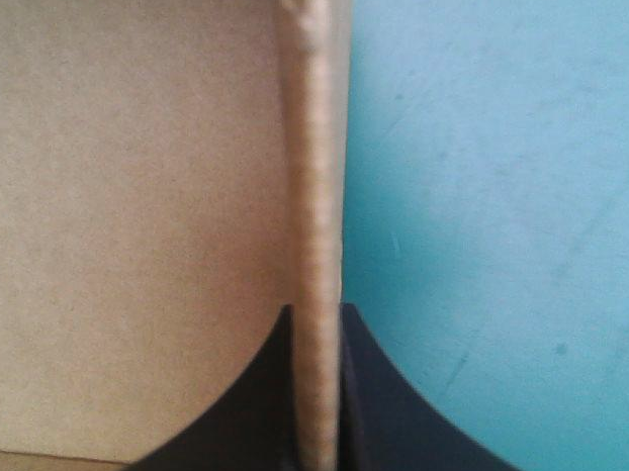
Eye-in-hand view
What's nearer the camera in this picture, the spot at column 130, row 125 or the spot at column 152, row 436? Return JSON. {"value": "spot at column 130, row 125"}
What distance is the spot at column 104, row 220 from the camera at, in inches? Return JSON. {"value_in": 7.5}
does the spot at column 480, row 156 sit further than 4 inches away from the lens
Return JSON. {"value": true}
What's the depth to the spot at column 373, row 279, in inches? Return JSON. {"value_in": 7.7}
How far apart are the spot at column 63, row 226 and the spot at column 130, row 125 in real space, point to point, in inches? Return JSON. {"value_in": 1.9}
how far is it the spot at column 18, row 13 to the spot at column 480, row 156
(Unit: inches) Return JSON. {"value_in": 6.9}
